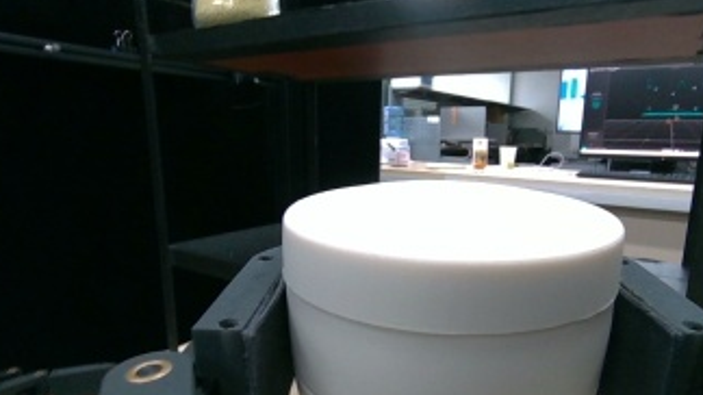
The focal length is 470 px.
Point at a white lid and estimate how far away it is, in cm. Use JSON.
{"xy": [452, 311], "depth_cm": 6.4}
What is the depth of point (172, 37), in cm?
32.8
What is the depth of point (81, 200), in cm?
111.4
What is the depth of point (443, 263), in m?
0.06
